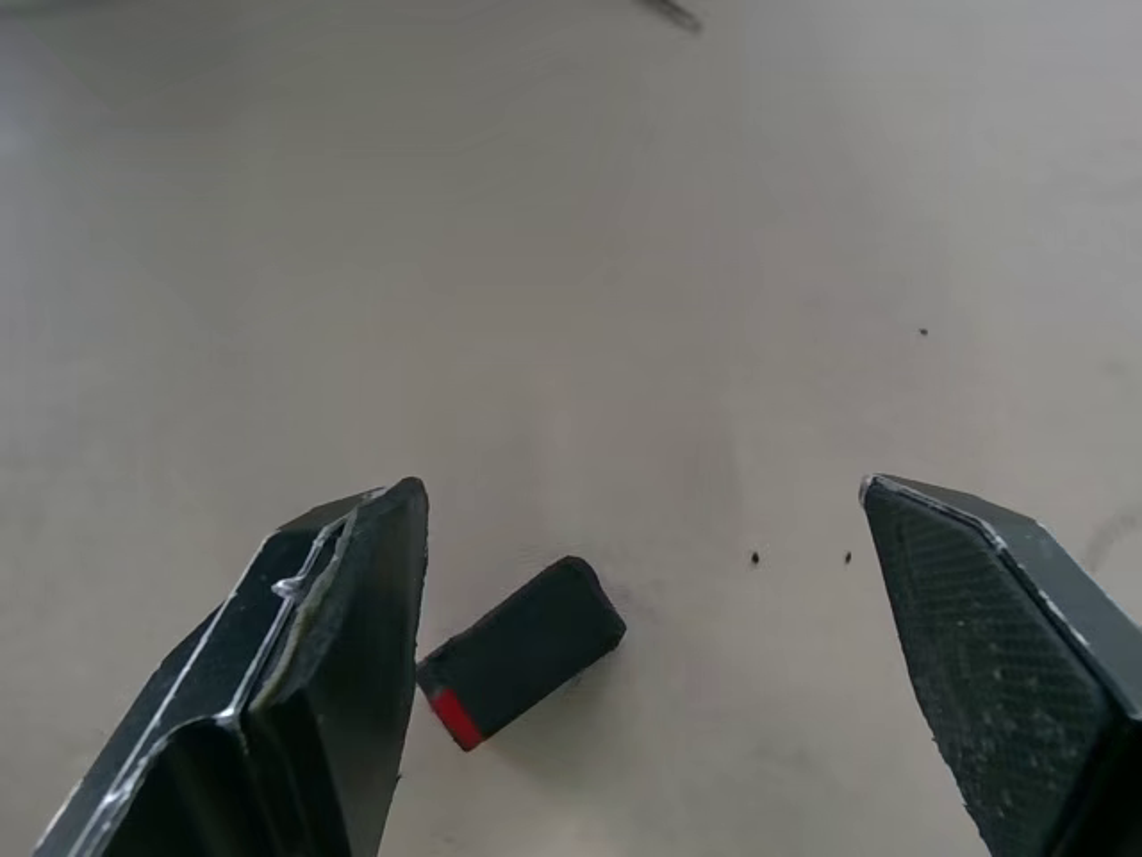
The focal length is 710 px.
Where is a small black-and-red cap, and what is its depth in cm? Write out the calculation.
Location: (521, 647)
Endpoints: (433, 712), (603, 591)
Size in the image = √((603 - 433)² + (712 - 591)²) = 209 px
Actual size ≈ 3.3 cm
Distance = focal length × actual size / size in the image = 710 × 3.3 / 209 = 11.2 cm
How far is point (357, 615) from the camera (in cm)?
7.0
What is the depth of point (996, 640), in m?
0.069
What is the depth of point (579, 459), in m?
0.129
